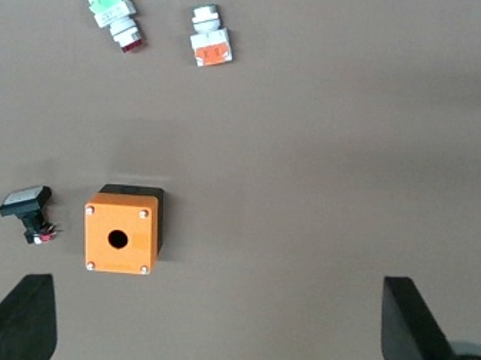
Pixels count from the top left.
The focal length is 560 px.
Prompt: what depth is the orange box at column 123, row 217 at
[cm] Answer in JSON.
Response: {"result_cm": 58.4}

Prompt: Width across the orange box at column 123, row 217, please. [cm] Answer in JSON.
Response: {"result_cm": 8.0}

